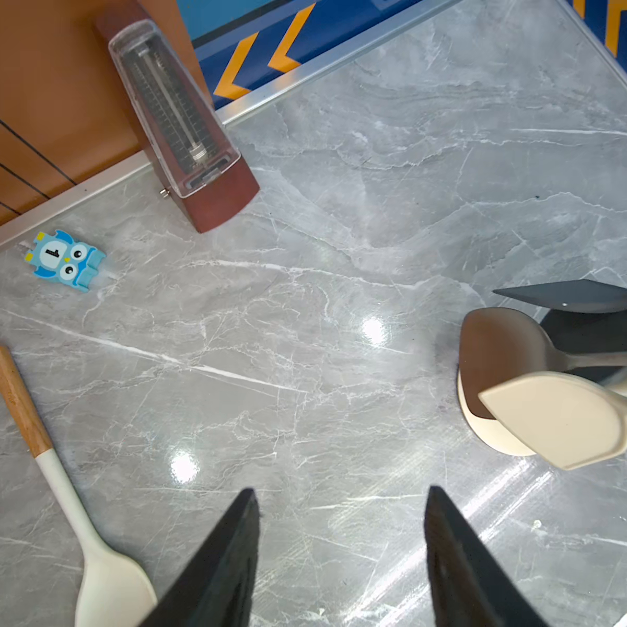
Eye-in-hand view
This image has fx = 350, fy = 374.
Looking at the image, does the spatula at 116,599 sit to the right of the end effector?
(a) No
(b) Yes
a
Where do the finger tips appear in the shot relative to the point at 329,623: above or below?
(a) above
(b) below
a
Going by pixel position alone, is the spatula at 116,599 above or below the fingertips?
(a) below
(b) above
a
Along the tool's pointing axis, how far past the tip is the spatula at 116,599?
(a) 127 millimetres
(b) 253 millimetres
a
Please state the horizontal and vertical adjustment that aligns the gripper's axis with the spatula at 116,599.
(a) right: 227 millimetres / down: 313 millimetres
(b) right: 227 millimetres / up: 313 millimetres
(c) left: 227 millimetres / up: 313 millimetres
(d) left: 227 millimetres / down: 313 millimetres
d
